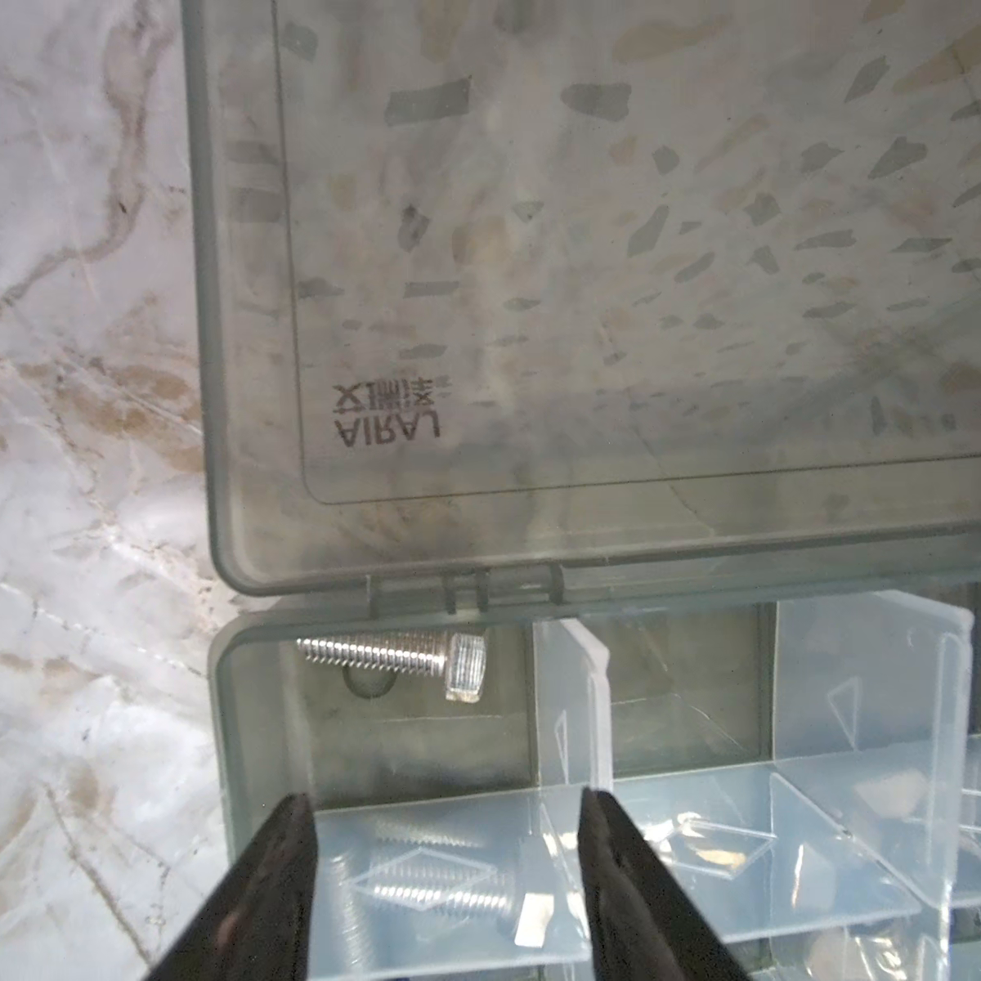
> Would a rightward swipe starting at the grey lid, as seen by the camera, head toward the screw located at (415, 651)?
no
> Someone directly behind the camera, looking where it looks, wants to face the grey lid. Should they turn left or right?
right
